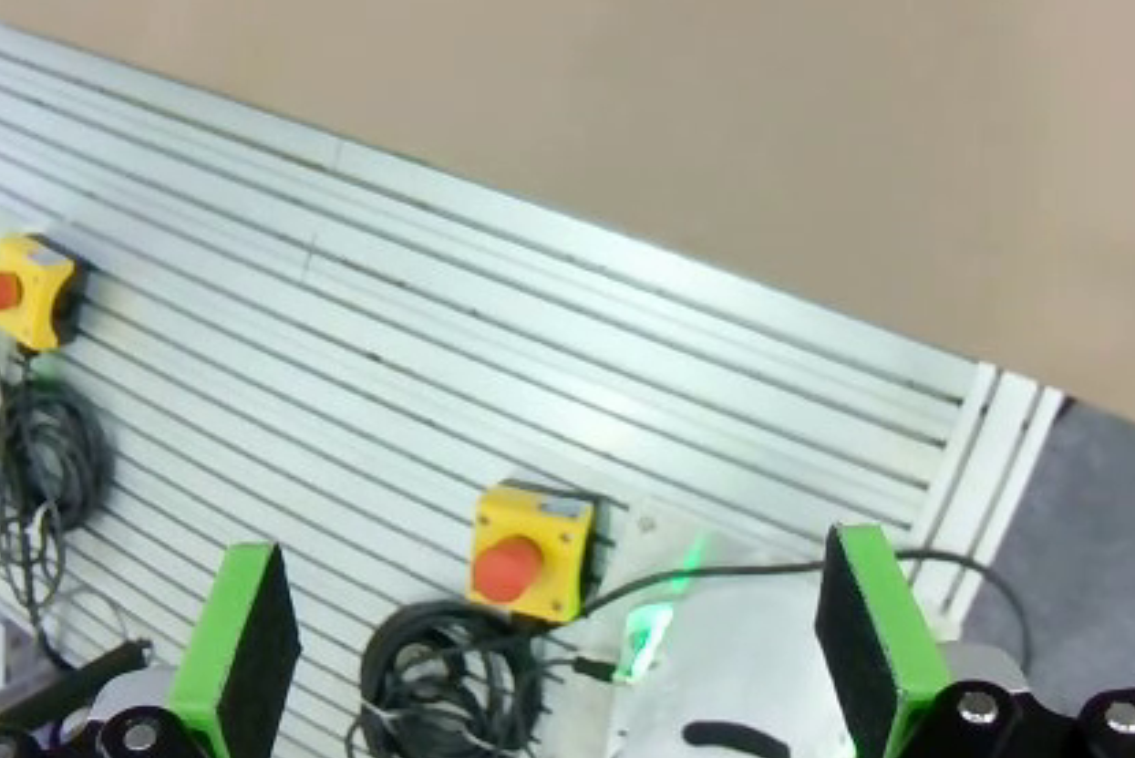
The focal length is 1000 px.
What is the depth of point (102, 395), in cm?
82.6
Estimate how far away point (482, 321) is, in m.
0.70
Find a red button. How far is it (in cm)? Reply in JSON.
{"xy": [507, 567], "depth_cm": 61.0}
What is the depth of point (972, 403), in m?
0.59
